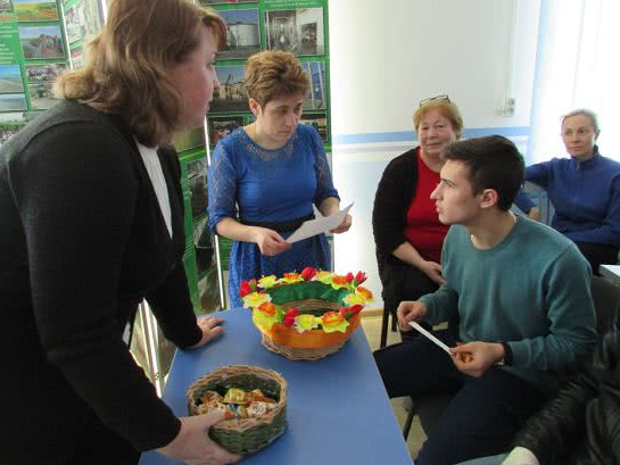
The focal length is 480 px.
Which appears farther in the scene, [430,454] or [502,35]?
[502,35]

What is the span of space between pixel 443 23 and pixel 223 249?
1.92 metres

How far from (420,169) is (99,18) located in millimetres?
1539

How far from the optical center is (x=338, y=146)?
3.11 meters

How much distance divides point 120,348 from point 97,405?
0.29ft

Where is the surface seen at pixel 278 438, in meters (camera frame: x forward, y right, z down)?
(0.92, -0.06, 0.39)

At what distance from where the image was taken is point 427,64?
299 cm

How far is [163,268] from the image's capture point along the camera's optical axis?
879mm

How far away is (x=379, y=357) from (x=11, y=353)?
42.6 inches

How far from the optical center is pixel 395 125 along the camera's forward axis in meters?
3.08

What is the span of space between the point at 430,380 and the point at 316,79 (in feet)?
5.80

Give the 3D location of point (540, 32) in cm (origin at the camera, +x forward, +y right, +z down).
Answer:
(299, 144, -125)

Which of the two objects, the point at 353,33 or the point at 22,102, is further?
the point at 353,33

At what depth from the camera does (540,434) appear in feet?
3.72

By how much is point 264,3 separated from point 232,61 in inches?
13.4

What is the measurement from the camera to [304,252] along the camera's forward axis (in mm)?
2021

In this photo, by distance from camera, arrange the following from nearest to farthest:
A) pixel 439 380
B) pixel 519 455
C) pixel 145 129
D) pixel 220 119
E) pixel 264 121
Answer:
pixel 145 129 < pixel 519 455 < pixel 439 380 < pixel 264 121 < pixel 220 119

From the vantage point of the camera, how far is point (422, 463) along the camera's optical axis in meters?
1.27

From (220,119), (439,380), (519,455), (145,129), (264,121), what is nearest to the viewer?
(145,129)

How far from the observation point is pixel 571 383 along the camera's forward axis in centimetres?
123

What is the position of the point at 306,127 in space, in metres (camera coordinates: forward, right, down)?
(2.03, -0.01, -0.44)

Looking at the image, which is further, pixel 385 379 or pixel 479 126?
pixel 479 126

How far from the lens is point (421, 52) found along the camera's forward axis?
297 cm
